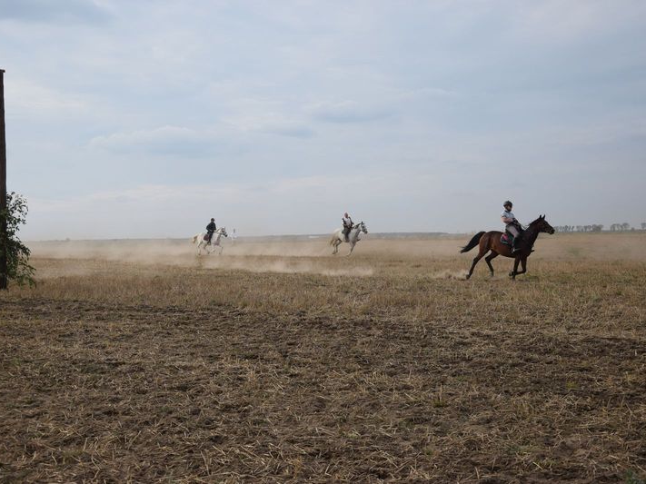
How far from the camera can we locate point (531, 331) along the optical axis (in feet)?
35.4

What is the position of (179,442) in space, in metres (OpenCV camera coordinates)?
(-1.49, 2.08, 5.68)

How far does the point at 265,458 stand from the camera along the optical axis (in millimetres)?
5356

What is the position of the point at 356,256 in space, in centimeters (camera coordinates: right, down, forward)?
(251, 110, 4144)

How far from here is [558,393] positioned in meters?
7.22

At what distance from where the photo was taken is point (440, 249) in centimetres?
5905

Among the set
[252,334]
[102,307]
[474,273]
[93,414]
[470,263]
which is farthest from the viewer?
[470,263]

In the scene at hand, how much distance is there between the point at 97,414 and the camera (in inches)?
255

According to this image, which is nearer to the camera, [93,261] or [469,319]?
[469,319]

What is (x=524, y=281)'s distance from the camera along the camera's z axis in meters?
19.7

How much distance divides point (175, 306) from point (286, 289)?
4.05 meters

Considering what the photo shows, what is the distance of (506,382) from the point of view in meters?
7.73

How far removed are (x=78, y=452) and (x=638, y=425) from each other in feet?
19.4

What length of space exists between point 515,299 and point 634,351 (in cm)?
585

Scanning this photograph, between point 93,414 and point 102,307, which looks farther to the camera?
point 102,307

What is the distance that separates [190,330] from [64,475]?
6.30 metres

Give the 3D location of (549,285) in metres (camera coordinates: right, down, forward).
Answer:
(7.39, 1.43, 18.20)

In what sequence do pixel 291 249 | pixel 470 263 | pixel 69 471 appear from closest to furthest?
pixel 69 471 → pixel 470 263 → pixel 291 249

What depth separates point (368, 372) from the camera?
8.25 m

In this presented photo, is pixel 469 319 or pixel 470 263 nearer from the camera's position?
pixel 469 319

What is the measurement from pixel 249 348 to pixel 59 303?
7.85 meters

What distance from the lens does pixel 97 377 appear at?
7972mm

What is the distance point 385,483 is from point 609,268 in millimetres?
23949
